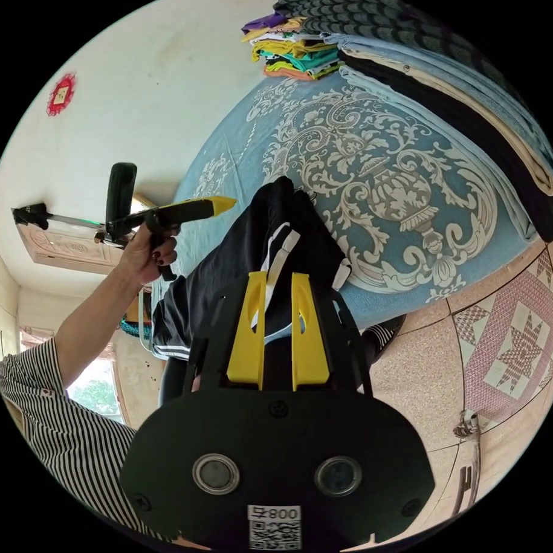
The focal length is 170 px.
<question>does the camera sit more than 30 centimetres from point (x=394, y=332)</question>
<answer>yes</answer>
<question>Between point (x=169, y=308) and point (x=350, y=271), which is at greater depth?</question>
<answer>point (x=169, y=308)</answer>
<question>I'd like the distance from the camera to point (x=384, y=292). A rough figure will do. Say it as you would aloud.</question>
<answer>eighteen centimetres</answer>
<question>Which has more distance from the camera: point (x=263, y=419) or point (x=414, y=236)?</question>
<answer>point (x=414, y=236)</answer>
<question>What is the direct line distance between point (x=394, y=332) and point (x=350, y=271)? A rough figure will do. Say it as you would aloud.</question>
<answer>sixty-four centimetres</answer>
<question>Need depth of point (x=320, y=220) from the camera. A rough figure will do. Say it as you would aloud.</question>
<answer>twenty-three centimetres</answer>
